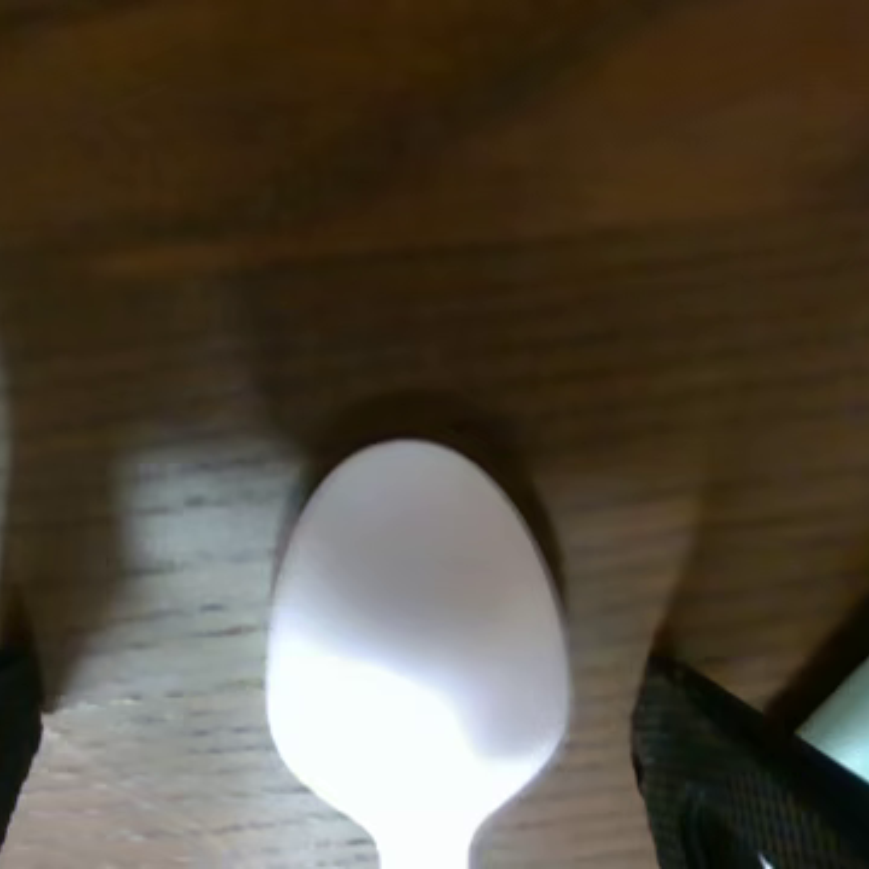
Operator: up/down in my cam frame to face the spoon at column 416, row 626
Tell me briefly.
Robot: Needs to go up.
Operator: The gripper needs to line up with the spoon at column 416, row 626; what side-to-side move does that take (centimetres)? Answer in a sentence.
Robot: I'd say 0.9 cm right.
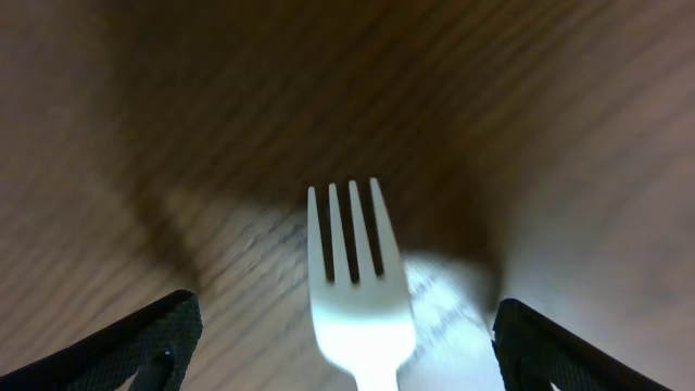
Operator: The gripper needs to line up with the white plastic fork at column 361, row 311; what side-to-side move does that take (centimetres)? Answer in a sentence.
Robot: I'd say 0.4 cm right.
